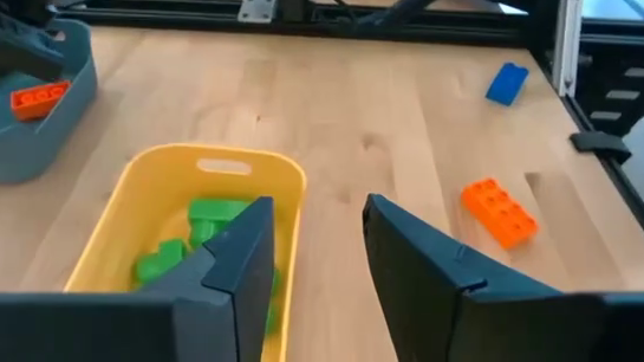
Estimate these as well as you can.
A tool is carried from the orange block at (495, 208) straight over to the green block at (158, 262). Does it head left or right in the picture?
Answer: Left
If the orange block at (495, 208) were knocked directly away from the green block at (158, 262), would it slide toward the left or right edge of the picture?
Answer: Right
